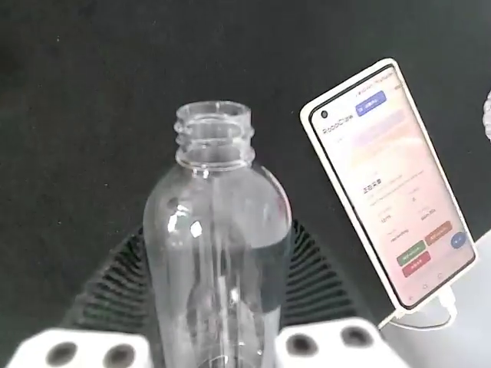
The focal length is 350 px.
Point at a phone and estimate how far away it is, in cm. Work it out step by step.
Pixel: (388, 180)
Edge pixels: (343, 82), (445, 285)
Span in pixels = sqrt((445 - 343)**2 + (285 - 82)**2) = 227 px
True span ~ 15.5 cm
Depth = focal length * true span / span in pixels = 350 * 15.5 / 227 = 23.9 cm
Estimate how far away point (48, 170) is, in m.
0.184
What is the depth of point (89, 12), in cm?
18.3
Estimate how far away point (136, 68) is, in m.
0.190
